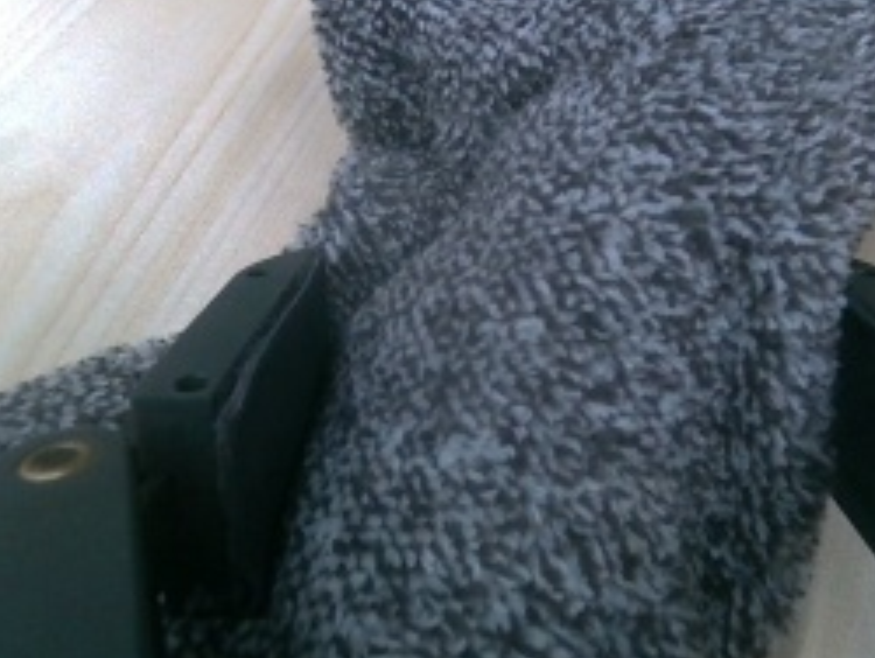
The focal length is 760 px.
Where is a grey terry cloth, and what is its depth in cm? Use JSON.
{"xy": [624, 71], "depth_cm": 8.4}
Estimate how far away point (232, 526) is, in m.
0.065
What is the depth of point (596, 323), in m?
0.071
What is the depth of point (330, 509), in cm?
7.1
